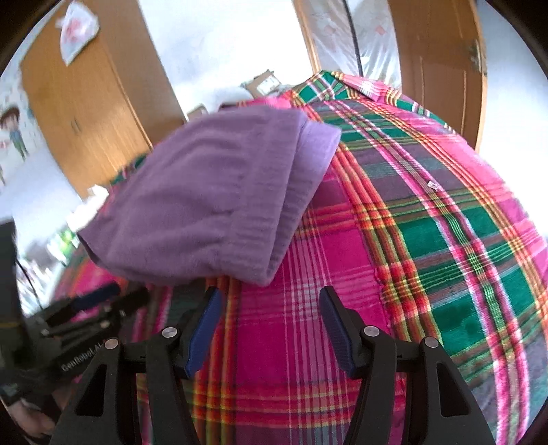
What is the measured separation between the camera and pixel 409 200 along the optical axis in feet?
0.537

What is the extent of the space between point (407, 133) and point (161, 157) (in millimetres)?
334

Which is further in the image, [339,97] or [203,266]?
[339,97]

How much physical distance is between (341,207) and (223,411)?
183 millimetres

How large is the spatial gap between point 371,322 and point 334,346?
4.1cm

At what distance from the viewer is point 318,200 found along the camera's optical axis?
194 mm

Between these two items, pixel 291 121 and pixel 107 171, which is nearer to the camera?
pixel 291 121

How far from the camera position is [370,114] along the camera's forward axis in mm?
321

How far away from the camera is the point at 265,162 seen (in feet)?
0.425

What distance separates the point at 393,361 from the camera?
55mm

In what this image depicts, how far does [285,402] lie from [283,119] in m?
0.194

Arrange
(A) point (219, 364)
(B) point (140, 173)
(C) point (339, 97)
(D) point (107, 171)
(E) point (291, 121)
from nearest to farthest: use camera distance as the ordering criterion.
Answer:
(A) point (219, 364) → (E) point (291, 121) → (B) point (140, 173) → (C) point (339, 97) → (D) point (107, 171)

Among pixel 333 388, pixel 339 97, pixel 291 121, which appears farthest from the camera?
pixel 339 97

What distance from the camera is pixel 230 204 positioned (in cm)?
11.9

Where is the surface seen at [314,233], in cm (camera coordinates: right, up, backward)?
(3.4, 0.2, -16.9)

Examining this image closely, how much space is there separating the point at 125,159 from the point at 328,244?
122.4 centimetres

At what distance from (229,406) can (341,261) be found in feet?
0.406

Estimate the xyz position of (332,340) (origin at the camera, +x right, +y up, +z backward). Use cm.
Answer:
(2.8, -4.9, -8.7)

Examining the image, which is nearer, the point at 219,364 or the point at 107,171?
the point at 219,364

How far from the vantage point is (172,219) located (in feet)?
0.406

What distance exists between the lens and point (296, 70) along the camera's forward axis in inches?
42.34

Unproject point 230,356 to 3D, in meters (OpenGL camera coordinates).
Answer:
(-0.028, -0.078, -0.118)

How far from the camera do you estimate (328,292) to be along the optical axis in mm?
104
